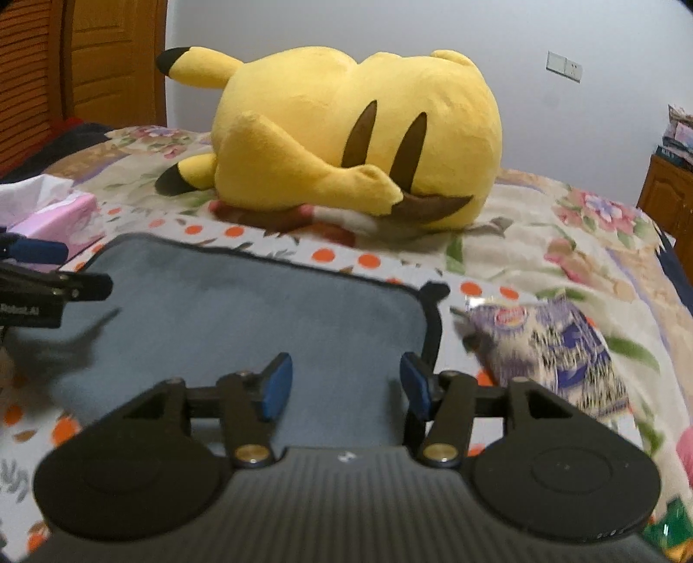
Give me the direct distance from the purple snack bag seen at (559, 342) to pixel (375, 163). 10.2 inches
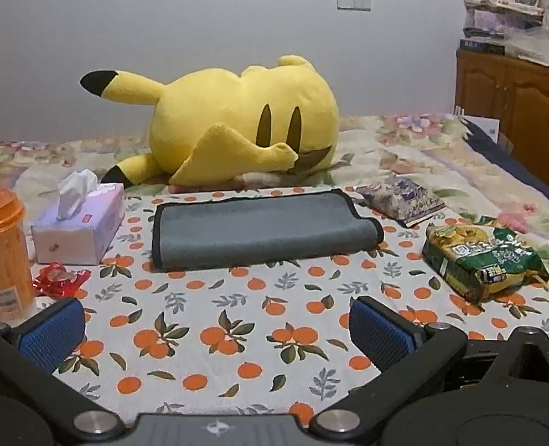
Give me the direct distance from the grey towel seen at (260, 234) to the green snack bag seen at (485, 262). 11.3 inches
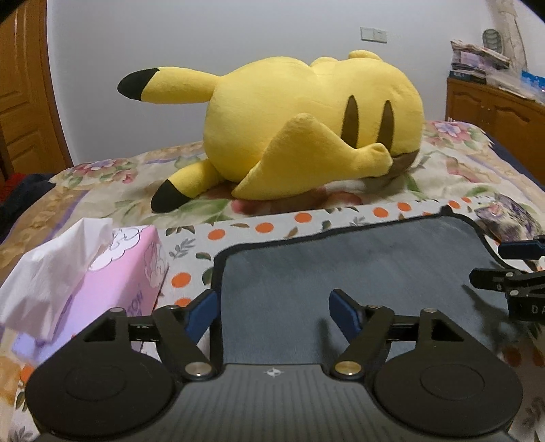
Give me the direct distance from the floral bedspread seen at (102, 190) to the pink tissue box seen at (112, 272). 16.7 inches
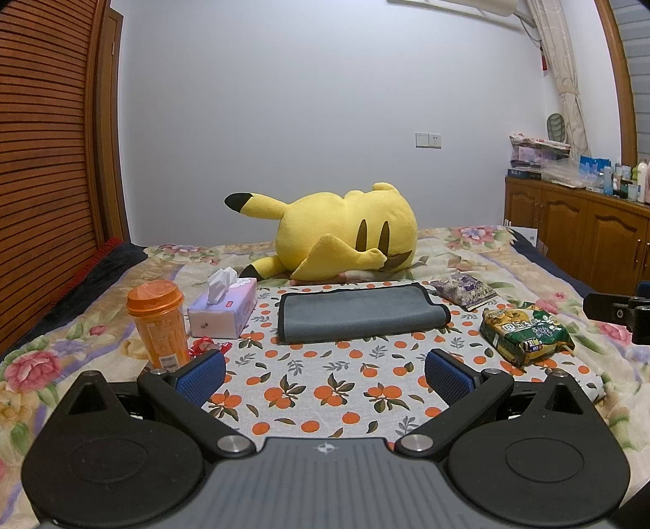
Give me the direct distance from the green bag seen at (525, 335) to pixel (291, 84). 70.1 inches
